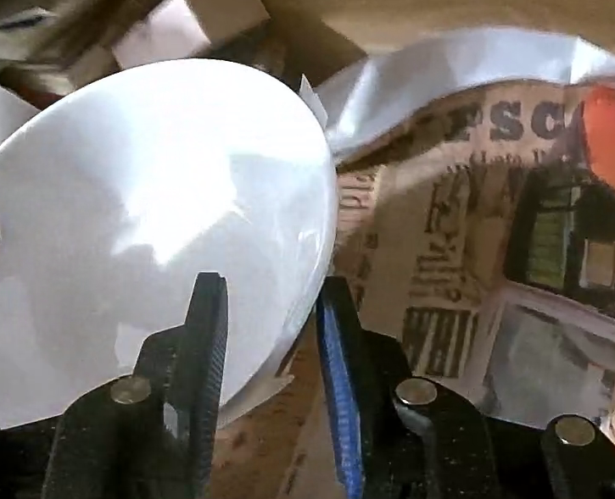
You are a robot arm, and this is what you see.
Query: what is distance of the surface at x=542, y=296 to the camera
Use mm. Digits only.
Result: 210
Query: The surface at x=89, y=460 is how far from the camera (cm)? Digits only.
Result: 6
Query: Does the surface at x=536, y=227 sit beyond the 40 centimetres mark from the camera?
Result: No.
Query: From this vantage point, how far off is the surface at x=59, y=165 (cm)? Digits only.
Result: 18
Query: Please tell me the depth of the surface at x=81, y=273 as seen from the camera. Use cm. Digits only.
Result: 18
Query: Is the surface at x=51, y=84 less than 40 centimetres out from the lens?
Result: Yes.
